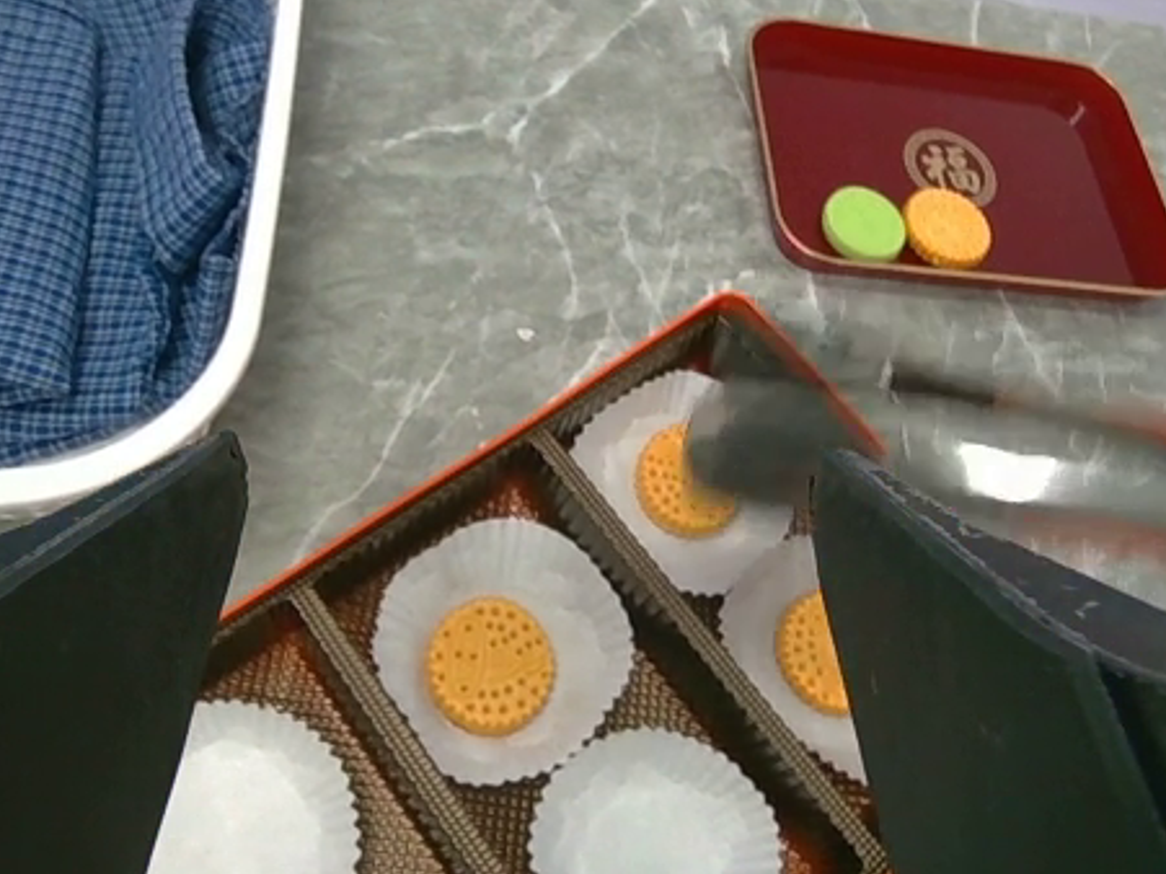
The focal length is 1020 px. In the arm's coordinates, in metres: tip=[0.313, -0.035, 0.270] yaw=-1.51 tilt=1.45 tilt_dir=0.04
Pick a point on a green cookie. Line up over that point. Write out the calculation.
Green cookie: pixel (862, 223)
Going straight down, the gripper lands at: (410, 744)
Offset right in the image ≈ 0.207 m
Offset up in the image ≈ 0.268 m
Image right, in the arm's axes = (cos(yaw), sin(yaw)) = (cos(-1.51), sin(-1.51)) = (0.061, -0.998)
Image up, in the arm's axes = (-sin(yaw), cos(yaw)) = (0.998, 0.061)
Move = offset right · image right + offset up · image up = 0.207 · (0.061, -0.998) + 0.268 · (0.998, 0.061) = (0.280, -0.190) m
New position = tip + move = (0.313, -0.035) + (0.280, -0.190) = (0.593, -0.225) m
Length of the move = √(0.280² + (-0.190)²) = 0.338 m
Lined up before moving (within 0.02 m)? 0.338 ≥ 0.02, so no
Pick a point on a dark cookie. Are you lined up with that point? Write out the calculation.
Dark cookie: pixel (738, 433)
Going straight down, the gripper lands at: (410, 744)
Offset right in the image ≈ 0.073 m
Offset up in the image ≈ 0.062 m
Image right, in the arm's axes = (cos(yaw), sin(yaw)) = (cos(-1.51), sin(-1.51)) = (0.061, -0.998)
Image up, in the arm's axes = (-sin(yaw), cos(yaw)) = (0.998, 0.061)
Move = offset right · image right + offset up · image up = 0.073 · (0.061, -0.998) + 0.062 · (0.998, 0.061) = (0.066, -0.069) m
New position = tip + move = (0.313, -0.035) + (0.066, -0.069) = (0.379, -0.104) m
Length of the move = √(0.066² + (-0.069)²) = 0.095 m
Lined up (within 0.02 m)? 0.095 ≥ 0.02, so no
